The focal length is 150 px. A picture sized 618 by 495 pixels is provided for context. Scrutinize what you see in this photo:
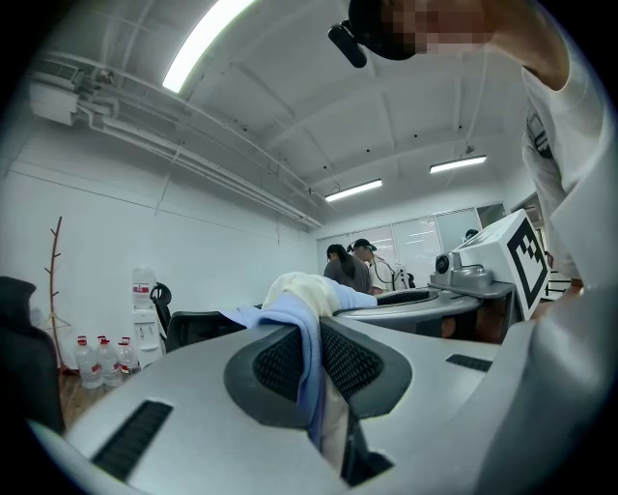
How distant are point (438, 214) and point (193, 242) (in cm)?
477.4

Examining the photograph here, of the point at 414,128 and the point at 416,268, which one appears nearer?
the point at 414,128

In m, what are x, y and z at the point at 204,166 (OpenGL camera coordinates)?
(-1.459, 1.091, -1.608)

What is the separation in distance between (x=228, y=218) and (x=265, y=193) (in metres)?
0.790

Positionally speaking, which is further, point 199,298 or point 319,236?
point 319,236

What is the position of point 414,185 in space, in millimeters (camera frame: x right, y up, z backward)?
(2631, 1521, -3045)

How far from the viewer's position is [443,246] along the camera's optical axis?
2.536 metres

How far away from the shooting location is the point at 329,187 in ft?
12.218

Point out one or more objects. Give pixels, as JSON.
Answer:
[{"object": "garment", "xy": [301, 323]}]

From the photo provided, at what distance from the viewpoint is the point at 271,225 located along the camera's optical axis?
10.722ft

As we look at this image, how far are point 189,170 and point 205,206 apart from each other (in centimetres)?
65.9

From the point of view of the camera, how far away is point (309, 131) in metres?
2.241

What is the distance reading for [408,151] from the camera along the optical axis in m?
2.258

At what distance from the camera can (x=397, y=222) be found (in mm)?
3212

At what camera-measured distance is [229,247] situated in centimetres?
230.4

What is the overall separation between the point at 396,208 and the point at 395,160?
116.1 centimetres

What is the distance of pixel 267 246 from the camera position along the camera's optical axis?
3058 millimetres

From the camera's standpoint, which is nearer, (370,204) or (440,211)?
(440,211)
